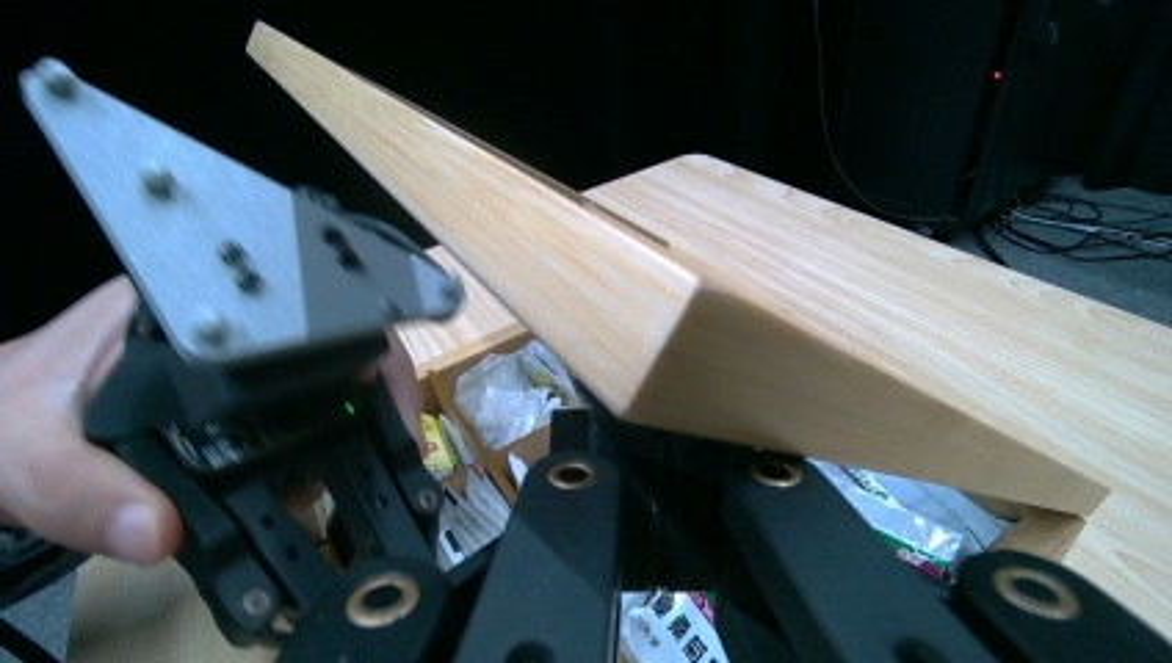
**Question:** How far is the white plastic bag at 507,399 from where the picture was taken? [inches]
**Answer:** I'd estimate 11.1 inches.

